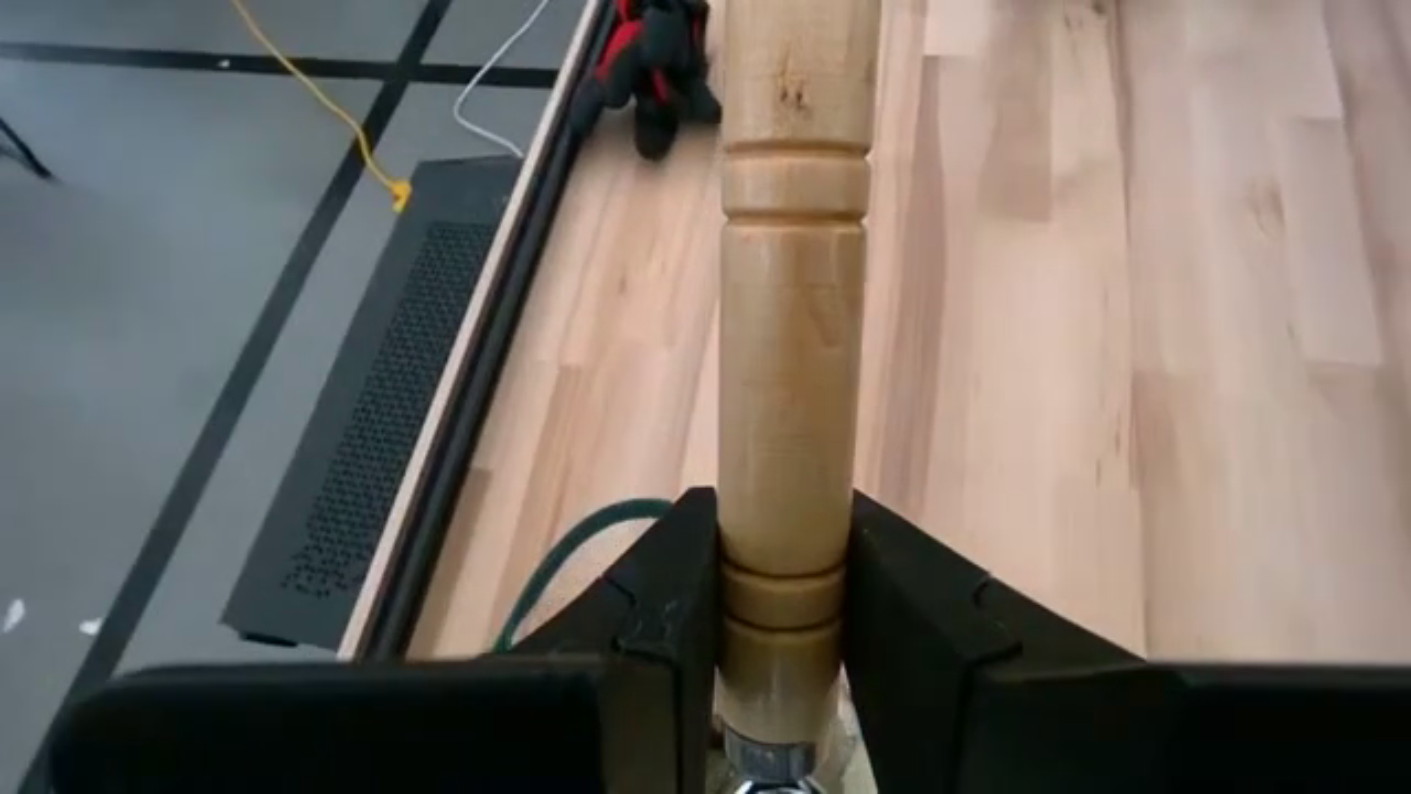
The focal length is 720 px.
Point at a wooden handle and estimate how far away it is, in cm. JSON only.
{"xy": [801, 43], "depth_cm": 7.5}
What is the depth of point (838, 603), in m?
0.091
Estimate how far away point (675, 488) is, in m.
0.421
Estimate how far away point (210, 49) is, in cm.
203.4
